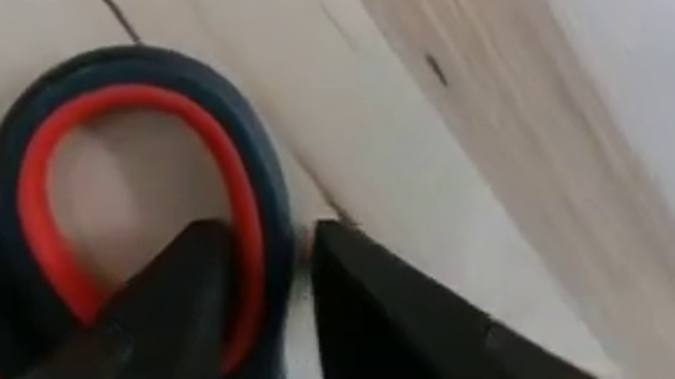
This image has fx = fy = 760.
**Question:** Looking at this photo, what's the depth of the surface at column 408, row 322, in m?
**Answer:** Approx. 0.076 metres

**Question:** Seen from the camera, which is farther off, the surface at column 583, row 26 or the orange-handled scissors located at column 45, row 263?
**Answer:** The surface at column 583, row 26

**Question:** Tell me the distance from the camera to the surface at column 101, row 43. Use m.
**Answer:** Approx. 0.095 metres

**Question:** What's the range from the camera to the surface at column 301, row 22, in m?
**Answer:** Approx. 0.101 metres

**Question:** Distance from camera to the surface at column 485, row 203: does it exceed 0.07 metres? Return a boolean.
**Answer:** True

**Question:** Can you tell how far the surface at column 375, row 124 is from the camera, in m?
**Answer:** Approx. 0.107 metres

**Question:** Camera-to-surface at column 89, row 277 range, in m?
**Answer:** Approx. 0.097 metres

